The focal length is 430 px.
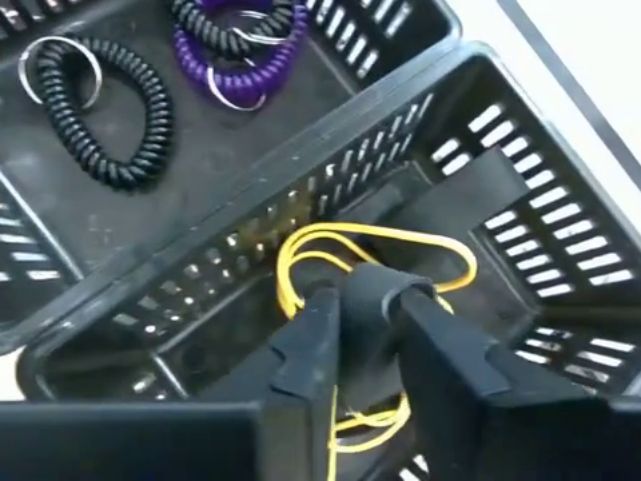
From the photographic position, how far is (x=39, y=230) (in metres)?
0.149

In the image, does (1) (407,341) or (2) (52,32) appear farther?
(2) (52,32)

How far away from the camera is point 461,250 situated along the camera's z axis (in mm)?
144

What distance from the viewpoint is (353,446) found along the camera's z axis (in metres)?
0.159

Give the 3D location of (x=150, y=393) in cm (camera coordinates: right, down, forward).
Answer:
(-5.6, 5.0, 14.5)

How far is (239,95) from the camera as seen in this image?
167 millimetres

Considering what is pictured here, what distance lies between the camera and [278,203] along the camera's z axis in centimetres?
12.3

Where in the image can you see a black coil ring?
(110, 114)

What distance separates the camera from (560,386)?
2.35 inches

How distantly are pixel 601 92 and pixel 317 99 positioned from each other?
186mm

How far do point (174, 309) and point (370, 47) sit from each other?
4.57 inches

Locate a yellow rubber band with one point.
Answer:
(375, 254)

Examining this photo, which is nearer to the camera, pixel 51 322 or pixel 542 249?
pixel 51 322

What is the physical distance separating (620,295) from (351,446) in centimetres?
10.9

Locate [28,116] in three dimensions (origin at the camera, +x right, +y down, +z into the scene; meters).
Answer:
(-0.102, -0.043, 0.155)

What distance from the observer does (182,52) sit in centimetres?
16.4

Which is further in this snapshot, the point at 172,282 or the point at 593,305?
the point at 593,305

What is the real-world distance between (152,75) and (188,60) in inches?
0.56

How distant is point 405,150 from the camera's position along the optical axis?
0.556ft
